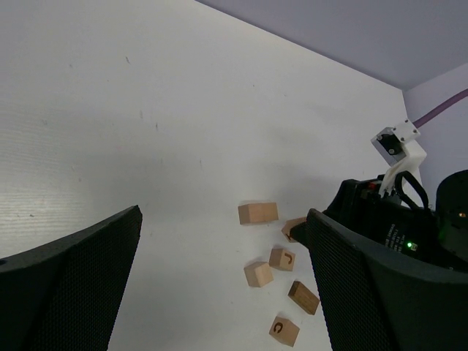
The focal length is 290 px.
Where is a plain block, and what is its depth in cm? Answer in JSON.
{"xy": [259, 274], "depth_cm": 43.7}
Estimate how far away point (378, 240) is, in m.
0.288
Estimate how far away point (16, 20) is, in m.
0.365
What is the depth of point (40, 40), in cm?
37.4
